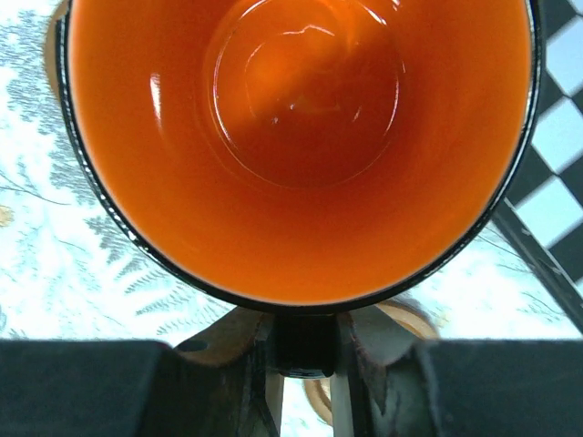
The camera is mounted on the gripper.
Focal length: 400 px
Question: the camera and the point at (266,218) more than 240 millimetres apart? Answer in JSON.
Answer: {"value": false}

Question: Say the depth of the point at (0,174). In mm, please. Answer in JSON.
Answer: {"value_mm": 299}

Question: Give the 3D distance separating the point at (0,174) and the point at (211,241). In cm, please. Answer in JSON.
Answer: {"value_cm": 28.2}

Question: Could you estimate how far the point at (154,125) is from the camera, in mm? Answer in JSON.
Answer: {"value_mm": 108}

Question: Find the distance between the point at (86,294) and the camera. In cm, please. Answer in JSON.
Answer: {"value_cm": 30.8}

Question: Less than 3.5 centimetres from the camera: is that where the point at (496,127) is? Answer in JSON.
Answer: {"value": false}

